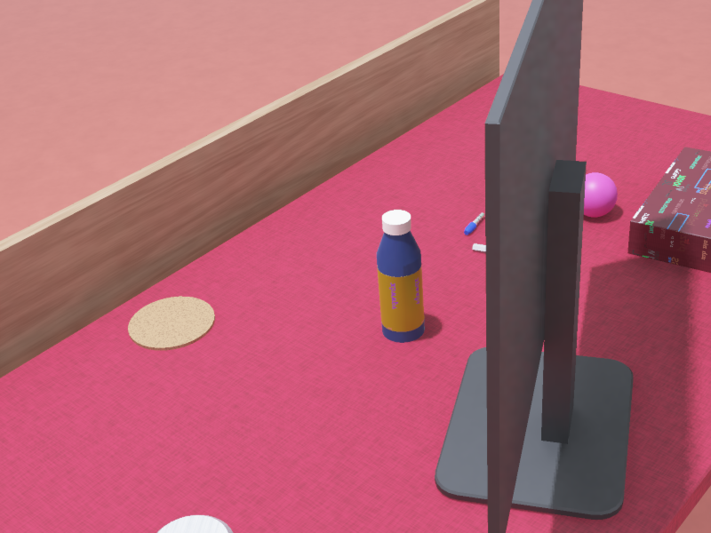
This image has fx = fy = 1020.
Depth to the bottle at pixel (400, 280), please. Tell me briefly.
Answer: That's 108 centimeters.
Hey, which is nearer the camera, the monitor at pixel (537, 306) or the coaster at pixel (171, 323)? Tell me briefly.
Answer: The monitor is closer.
Work out whether the point at (84, 401) or the ball at pixel (599, 194) is the more distant one. Tell me briefly.
Answer: It's the ball at pixel (599, 194).
Could you estimate how far the point at (580, 425) is from the camera? Tell me briefly.
Answer: It's roughly 98 centimeters from the lens.
Along the viewing direction, how far away is the point at (256, 361)? Tell me briefly.
Answer: The depth is 112 centimeters.
